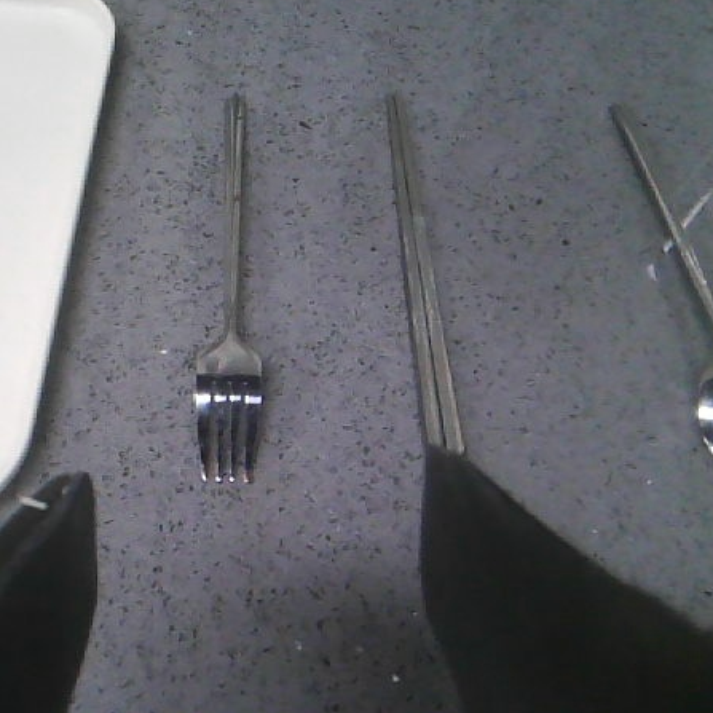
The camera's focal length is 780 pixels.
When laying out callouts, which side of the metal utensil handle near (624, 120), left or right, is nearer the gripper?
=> left
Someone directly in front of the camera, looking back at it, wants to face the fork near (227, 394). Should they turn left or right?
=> right
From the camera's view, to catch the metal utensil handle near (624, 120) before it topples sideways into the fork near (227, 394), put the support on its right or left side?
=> left
